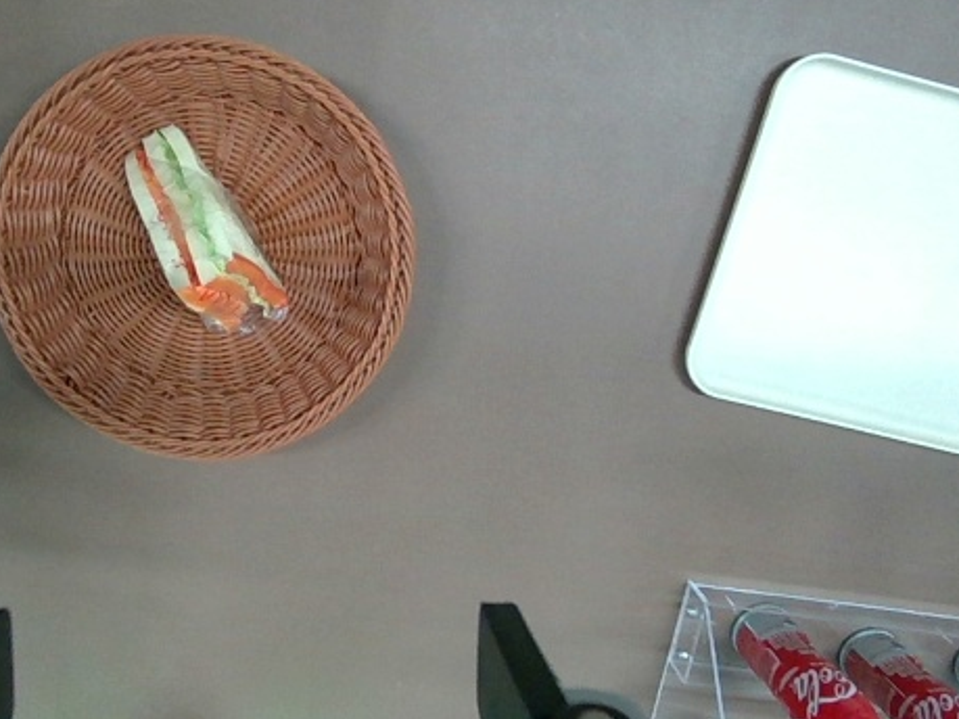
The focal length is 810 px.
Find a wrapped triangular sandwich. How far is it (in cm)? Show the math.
Location: (203, 228)
Endpoints: (159, 260), (237, 212)
Size in the image = √((237 - 159)² + (260 - 212)²) = 92 px
Actual size ≈ 5.9 cm
Depth = focal length × actual size / size in the image = 810 × 5.9 / 92 = 51.9 cm
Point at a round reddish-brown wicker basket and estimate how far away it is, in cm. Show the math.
Location: (65, 310)
Endpoints: (199, 38), (199, 458)
Size in the image = 458 - 38 = 420 px
Actual size ≈ 29.6 cm
Depth = focal length × actual size / size in the image = 810 × 29.6 / 420 = 57.1 cm
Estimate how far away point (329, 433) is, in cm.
64.1
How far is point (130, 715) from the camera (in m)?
0.685
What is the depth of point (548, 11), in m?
0.584
